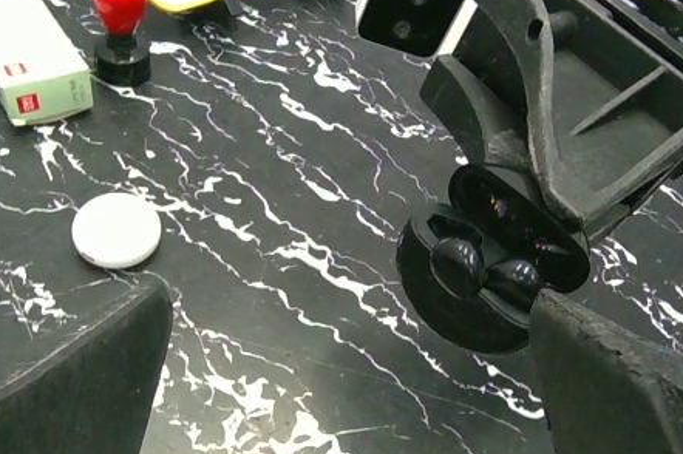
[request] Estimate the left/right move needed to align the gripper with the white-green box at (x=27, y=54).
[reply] For the white-green box at (x=27, y=54): 21.5 centimetres to the left.
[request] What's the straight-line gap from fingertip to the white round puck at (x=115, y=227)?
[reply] Something like 24.7 centimetres.
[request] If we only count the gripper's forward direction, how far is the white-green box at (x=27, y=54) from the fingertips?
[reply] The white-green box at (x=27, y=54) is 25.8 centimetres ahead.
